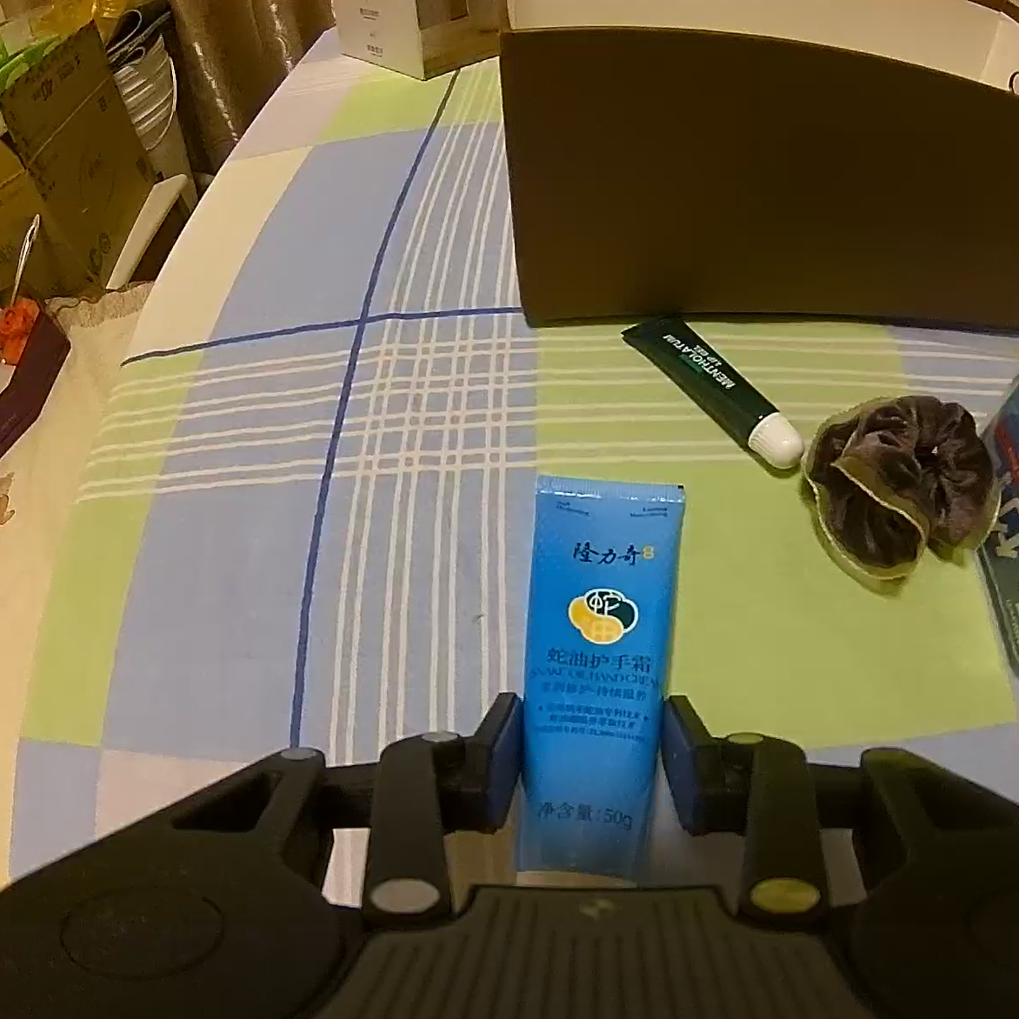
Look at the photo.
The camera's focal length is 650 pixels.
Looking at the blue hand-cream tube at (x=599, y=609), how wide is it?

2.9 cm

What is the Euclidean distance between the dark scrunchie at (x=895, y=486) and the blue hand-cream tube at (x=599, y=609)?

9.6 cm

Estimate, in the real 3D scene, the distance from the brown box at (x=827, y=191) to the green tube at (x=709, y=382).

8.1 cm

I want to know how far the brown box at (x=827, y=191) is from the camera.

18.5 cm

